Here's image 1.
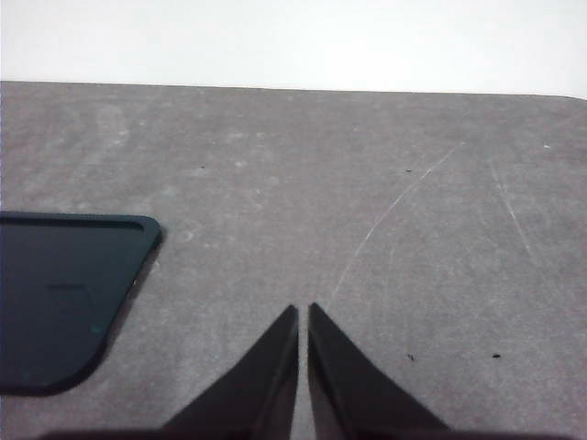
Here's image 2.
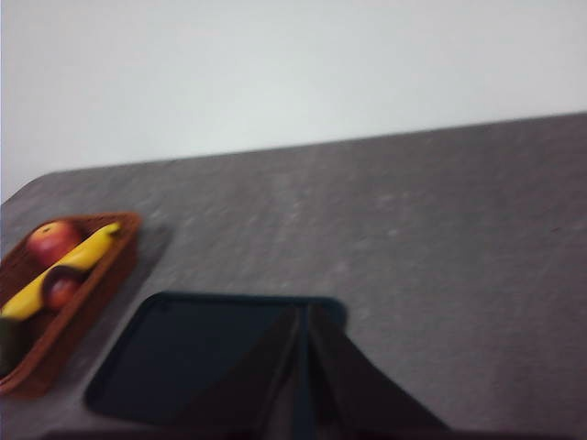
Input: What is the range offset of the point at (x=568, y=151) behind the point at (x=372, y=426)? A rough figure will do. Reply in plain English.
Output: Along the depth axis, the point at (x=568, y=151) lies beyond the point at (x=372, y=426) by 534 mm.
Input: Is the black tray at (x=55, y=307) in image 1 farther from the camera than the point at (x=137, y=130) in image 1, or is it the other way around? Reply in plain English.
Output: Checking the black tray at (x=55, y=307) in image 1 against the point at (x=137, y=130) in image 1, the farther from the camera turns out to be the point at (x=137, y=130) in image 1.
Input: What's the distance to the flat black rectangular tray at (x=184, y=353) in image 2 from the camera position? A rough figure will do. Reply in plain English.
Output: From where the picture was taken, the flat black rectangular tray at (x=184, y=353) in image 2 is about 460 mm away.
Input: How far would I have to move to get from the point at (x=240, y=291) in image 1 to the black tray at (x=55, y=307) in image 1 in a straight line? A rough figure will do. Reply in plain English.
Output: The distance from the point at (x=240, y=291) in image 1 to the black tray at (x=55, y=307) in image 1 is 118 mm.
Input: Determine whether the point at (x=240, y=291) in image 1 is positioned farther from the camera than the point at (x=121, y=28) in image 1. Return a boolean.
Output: false
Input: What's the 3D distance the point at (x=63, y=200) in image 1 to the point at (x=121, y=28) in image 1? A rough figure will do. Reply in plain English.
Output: The distance of the point at (x=63, y=200) in image 1 from the point at (x=121, y=28) in image 1 is about 379 mm.
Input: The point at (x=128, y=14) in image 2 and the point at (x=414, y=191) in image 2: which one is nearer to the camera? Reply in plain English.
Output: Checking the point at (x=128, y=14) in image 2 against the point at (x=414, y=191) in image 2, the one with less depth is the point at (x=414, y=191) in image 2.
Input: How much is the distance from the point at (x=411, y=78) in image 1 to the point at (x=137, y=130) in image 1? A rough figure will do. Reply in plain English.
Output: A straight line from the point at (x=411, y=78) in image 1 to the point at (x=137, y=130) in image 1 would be 440 mm long.
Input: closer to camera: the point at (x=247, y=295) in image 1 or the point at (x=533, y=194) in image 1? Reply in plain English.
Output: The point at (x=247, y=295) in image 1 and the point at (x=533, y=194) in image 1 differ in depth, and the closer of them is the point at (x=247, y=295) in image 1.
